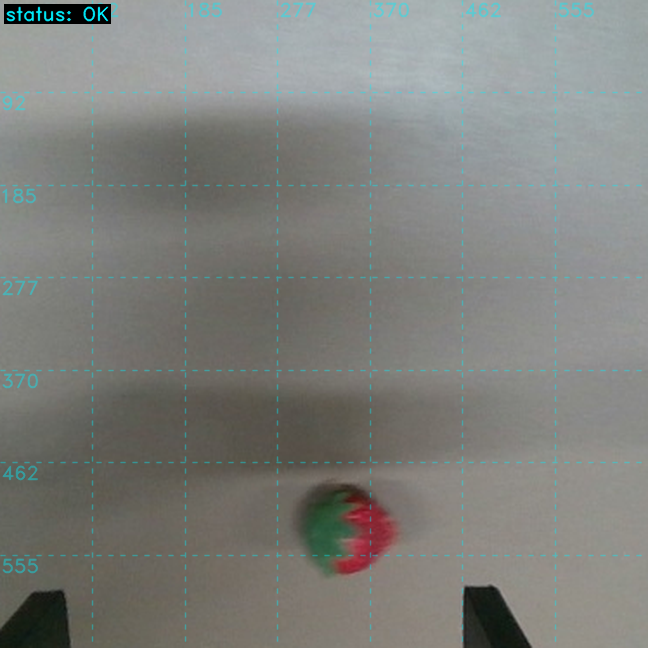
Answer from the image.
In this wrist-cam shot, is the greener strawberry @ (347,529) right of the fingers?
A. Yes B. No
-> A
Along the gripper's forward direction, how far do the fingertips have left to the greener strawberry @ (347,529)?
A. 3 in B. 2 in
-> A
